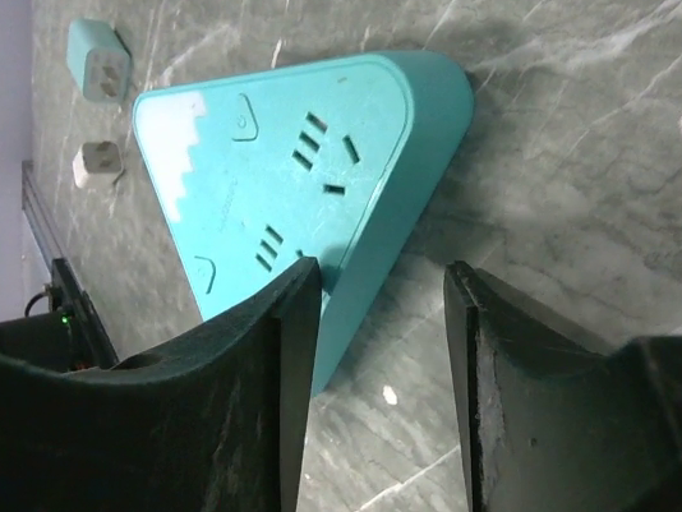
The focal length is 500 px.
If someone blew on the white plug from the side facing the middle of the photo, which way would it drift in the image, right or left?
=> Left.
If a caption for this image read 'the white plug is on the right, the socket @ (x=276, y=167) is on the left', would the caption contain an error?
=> Yes.
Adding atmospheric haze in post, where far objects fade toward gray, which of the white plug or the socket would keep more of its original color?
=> The socket.
